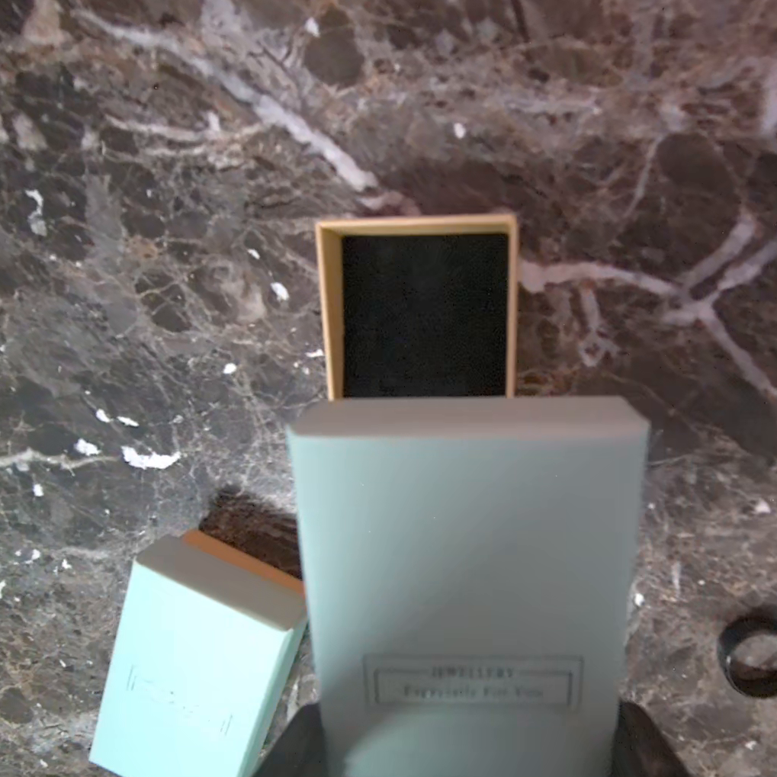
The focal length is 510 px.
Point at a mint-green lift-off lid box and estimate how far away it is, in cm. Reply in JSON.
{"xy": [211, 624], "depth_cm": 15.4}
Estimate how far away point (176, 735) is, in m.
0.166
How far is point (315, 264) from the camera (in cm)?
15.2
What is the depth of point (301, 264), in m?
0.153
